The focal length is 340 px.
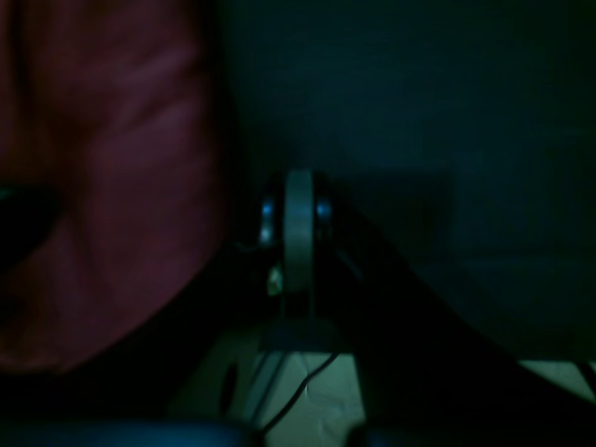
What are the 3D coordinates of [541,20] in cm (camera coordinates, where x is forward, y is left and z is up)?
(11.0, -8.1, 6.7)

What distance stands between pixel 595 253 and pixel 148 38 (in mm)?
197

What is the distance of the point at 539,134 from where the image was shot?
4.80 inches

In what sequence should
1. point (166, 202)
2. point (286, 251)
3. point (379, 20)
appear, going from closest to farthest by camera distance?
point (286, 251)
point (379, 20)
point (166, 202)

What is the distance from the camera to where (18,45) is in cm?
15.6

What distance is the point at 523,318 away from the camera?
0.148m

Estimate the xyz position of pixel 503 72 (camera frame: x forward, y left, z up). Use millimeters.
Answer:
(118, -73, 53)

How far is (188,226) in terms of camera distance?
6.24 inches

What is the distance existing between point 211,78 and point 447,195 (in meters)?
0.109

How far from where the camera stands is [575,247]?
13.2 cm

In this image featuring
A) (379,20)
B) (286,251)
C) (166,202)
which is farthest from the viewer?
(166,202)

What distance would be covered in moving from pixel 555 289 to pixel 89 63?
0.723 ft

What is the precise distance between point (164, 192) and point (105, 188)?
0.106 ft

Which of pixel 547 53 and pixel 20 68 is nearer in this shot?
pixel 547 53

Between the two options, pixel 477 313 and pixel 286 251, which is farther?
pixel 477 313

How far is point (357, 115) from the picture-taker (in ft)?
0.444

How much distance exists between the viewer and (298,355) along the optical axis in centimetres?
18.2

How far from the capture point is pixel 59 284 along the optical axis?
0.189 meters

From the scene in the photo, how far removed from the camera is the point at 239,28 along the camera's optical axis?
0.443ft

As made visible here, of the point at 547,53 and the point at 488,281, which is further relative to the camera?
the point at 488,281

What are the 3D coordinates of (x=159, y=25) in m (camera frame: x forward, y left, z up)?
(0.135, 0.054, 0.078)

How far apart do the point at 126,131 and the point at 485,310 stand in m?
0.180

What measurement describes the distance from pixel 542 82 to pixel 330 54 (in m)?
0.076
